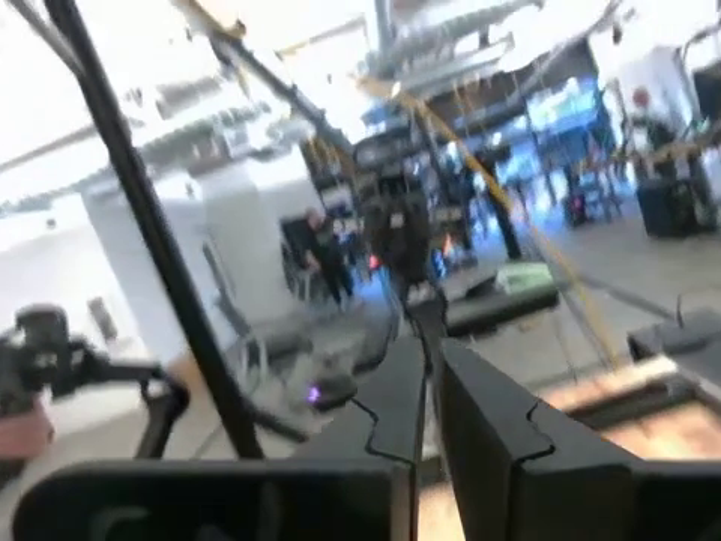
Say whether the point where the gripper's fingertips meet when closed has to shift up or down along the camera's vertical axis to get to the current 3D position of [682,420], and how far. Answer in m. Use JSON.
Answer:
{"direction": "down", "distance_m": 0.235}

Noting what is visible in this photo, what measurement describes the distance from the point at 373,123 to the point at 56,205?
2.771m

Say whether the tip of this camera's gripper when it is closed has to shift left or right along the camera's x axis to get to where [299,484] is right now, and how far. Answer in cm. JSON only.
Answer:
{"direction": "left", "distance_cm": 2.2}

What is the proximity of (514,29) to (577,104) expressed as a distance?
0.996 meters

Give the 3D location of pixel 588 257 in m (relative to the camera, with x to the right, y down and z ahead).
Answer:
(2.301, -0.129, 4.766)

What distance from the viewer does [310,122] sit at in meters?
4.734

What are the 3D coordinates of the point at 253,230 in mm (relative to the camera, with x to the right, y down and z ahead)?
(-975, -365, 4538)

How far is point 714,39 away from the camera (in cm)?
413.9

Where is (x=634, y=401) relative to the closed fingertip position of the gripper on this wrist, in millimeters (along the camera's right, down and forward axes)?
(500, 229, 772)

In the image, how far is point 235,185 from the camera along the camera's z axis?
4511mm

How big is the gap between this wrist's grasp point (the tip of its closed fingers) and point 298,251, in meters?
4.332

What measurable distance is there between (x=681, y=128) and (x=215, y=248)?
175.77 inches

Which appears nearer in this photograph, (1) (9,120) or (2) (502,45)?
(1) (9,120)

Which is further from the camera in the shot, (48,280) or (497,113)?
(497,113)

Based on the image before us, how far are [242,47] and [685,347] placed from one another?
148.65 inches

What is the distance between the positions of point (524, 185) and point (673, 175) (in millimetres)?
1417

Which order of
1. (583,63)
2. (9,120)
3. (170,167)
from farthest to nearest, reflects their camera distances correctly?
(583,63)
(170,167)
(9,120)

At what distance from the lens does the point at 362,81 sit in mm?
4677

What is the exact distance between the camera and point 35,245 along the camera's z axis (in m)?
3.734

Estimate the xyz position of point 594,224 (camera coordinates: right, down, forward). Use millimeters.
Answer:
(2569, -504, 5180)

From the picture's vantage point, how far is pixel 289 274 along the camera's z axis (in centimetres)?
445.3

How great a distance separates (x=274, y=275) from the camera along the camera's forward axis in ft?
14.919

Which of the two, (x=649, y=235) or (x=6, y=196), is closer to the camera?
(x=6, y=196)

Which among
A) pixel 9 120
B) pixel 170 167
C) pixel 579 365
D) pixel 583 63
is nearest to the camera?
pixel 579 365

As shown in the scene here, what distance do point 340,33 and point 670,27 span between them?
3.046 metres

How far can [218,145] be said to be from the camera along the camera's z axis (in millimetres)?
4463

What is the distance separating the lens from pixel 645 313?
126.39 inches
